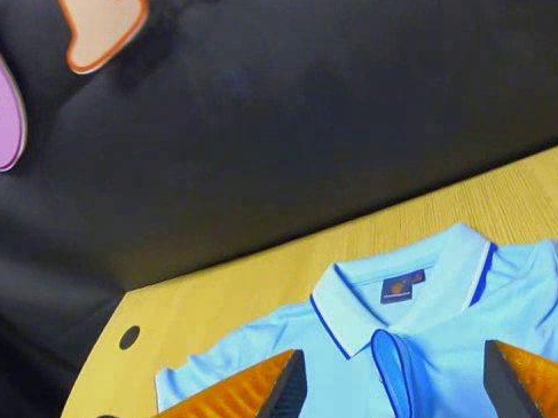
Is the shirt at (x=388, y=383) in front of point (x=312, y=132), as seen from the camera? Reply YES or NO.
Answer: YES
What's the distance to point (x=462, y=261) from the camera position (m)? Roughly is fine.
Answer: 0.26 metres
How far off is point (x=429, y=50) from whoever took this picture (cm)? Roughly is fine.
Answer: 27 centimetres
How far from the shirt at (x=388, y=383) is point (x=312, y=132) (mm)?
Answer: 255 millimetres
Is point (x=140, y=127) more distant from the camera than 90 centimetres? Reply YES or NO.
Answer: NO
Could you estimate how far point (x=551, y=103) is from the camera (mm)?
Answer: 267 millimetres
